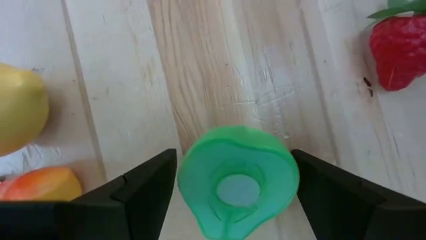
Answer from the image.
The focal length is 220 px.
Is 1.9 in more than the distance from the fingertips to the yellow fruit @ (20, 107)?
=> no
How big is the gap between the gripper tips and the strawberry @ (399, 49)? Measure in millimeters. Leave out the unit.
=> 85
